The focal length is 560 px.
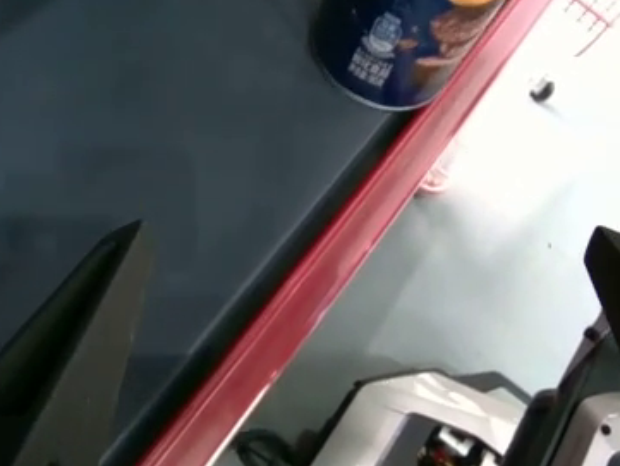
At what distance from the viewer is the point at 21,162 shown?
20.4 cm

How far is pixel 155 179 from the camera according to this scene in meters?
0.217

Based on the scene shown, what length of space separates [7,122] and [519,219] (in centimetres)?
148.0

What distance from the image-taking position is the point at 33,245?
0.644 ft

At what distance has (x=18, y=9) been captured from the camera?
225 millimetres

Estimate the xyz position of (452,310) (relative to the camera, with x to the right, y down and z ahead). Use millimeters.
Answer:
(353, 193, 1370)

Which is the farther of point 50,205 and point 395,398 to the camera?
point 395,398

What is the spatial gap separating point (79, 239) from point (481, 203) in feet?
4.630

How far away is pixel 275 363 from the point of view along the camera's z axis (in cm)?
22.8

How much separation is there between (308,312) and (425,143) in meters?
0.100

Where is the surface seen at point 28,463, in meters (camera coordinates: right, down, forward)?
(-0.037, 0.031, 0.073)

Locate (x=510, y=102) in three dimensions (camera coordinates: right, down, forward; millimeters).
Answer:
(587, -381, 1639)

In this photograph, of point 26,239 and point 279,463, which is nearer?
point 26,239

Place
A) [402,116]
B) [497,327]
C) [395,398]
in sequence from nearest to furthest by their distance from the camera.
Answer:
[402,116], [395,398], [497,327]

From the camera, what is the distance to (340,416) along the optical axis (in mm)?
987

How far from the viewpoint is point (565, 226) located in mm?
1555

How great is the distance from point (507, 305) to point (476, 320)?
10.6cm

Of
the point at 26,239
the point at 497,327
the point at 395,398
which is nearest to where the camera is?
the point at 26,239

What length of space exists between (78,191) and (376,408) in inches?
34.43

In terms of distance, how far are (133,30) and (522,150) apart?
5.032 ft

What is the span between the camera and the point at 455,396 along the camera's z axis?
3.353 feet

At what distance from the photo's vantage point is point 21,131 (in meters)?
0.208
